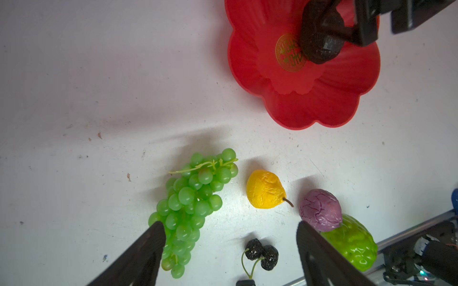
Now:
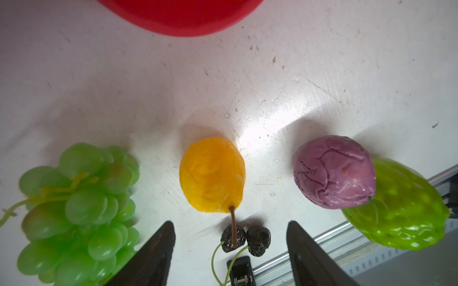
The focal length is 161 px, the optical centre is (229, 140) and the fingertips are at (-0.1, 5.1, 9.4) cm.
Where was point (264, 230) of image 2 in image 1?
[275, 249]
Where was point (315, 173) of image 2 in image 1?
[314, 204]
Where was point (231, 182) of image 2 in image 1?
[282, 189]
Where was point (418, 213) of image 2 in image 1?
[362, 239]
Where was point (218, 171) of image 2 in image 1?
[275, 182]
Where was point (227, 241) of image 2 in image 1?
[252, 248]
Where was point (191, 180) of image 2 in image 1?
[261, 183]
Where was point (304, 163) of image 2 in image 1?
[308, 199]
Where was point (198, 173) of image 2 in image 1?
[266, 181]
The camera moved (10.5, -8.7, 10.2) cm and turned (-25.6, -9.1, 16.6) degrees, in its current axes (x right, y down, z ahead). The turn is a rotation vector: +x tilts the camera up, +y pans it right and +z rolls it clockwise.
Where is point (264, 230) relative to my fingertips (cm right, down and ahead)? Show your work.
Match in image 1: (275, 249)
Lens distortion: small
Corrected for the turn = (275, 249) rotated by (25.6, 9.1, -16.6) degrees = (312, 150)
Disparity in y = 150 - 230 = -80 px
Pixels from centre = 150 - 140 = 10 px
Depth = (focal length * move down - pixels from centre * move ahead) / disparity = (161 * (-8.7) - 10 * 10.2) / (-80) = (-1400.7 - 102) / (-80) = -1502.7 / (-80) = 18.8 cm
Right of the camera: about 4.1 cm
Down from the camera: about 9.8 cm
Offset = (right, down, depth) - fingertips = (4.1, 9.8, 18.8) - (-0.1, 5.1, 9.4) = (4.2, 4.7, 9.4) cm
Would the fingertips close on that exact spot? no
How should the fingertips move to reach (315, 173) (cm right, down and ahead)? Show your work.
Match in image 1: (314, 204)
Lens distortion: small
Corrected for the turn = (314, 204) rotated by (25.6, 9.1, -16.6) degrees = (351, 100)
Disparity in y = 100 - 173 = -73 px
Pixels from centre = 100 - 140 = -40 px
Depth = (focal length * move down - pixels from centre * move ahead) / disparity = (161 * (-8.7) - (-40) * 10.2) / (-73) = (-1400.7 - (-408)) / (-73) = -992.7 / (-73) = 13.6 cm
Right of the camera: about 7.3 cm
Down from the camera: about 2.6 cm
Offset = (right, down, depth) - fingertips = (7.3, 2.6, 13.6) - (-0.1, 5.1, 9.4) = (7.4, -2.5, 4.2) cm
Would the fingertips close on that exact spot? no
